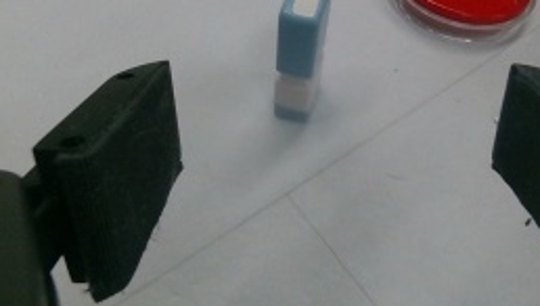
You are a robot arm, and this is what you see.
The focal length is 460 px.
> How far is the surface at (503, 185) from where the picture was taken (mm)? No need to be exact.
183 millimeters, roughly.
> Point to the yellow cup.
I don't see any yellow cup in this image.
